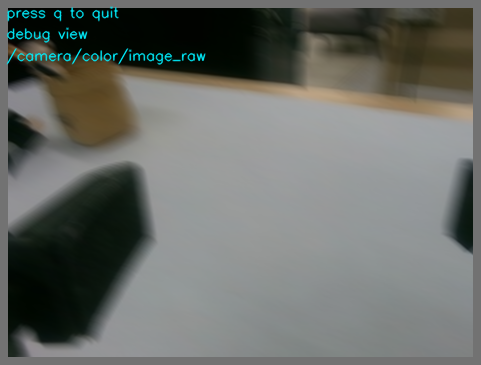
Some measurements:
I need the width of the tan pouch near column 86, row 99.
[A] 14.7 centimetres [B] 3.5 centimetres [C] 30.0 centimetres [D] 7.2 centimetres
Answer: D
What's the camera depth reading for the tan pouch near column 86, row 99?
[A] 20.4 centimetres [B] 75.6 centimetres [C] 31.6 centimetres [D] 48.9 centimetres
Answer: C
